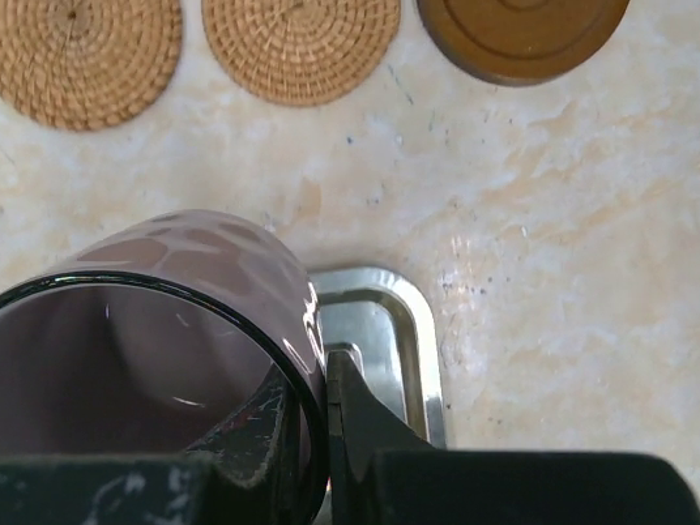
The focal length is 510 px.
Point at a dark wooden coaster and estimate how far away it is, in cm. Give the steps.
Position in the image: (517, 31)
Edges: (429, 31), (613, 31)
Size in the image = 613 − 429 = 184 px
True size ≈ 9.4 cm
Distance = focal length × true size ÷ size in the image = 510 × 9.4 ÷ 184 = 26.1 cm
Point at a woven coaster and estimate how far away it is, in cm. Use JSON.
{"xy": [79, 51], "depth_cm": 25.6}
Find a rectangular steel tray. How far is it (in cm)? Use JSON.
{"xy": [378, 319], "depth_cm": 27.9}
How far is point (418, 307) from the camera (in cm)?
27.0
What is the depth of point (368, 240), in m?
0.28
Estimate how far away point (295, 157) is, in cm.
26.9
